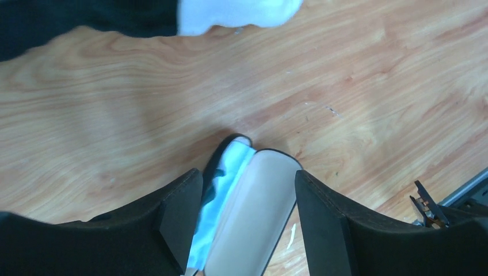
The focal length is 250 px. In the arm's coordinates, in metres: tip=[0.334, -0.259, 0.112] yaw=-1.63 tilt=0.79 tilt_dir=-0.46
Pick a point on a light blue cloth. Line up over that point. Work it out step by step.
Light blue cloth: pixel (237, 154)
Spot straight below the gripper: (210, 142)
Gap right in the picture: about 0.022 m
Gap up in the picture: about -0.010 m
Picture right, in the arm's axes = (cos(yaw), sin(yaw)) = (cos(-1.63), sin(-1.63)) = (-0.059, -0.998)
Picture up, in the arm's axes = (-sin(yaw), cos(yaw)) = (0.998, -0.059)
Move = gap right * picture right + gap up * picture up = 0.022 * (-0.059, -0.998) + (-0.010) * (0.998, -0.059) = (-0.011, -0.021) m
Goal = tip + move = (0.334, -0.259) + (-0.011, -0.021) = (0.323, -0.280) m
Distance to move = sqrt((-0.011)^2 + (-0.021)^2) = 0.024 m
Lined up before the move (within 0.02 m)? 0.024 >= 0.02, so no
